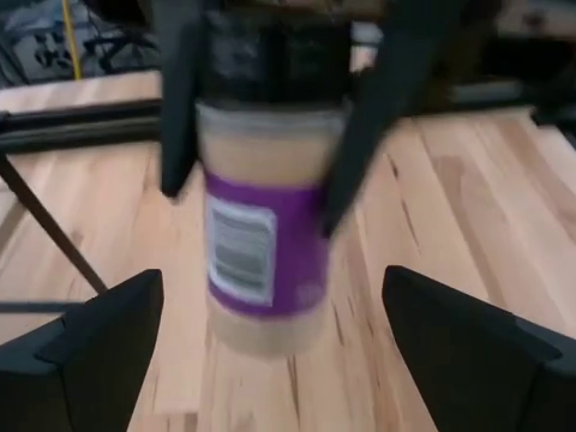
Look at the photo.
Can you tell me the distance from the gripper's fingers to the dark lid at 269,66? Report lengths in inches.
2.3 inches
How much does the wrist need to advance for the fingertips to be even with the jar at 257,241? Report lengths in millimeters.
14 millimeters
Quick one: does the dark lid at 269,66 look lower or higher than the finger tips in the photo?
higher
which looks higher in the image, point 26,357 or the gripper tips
the gripper tips
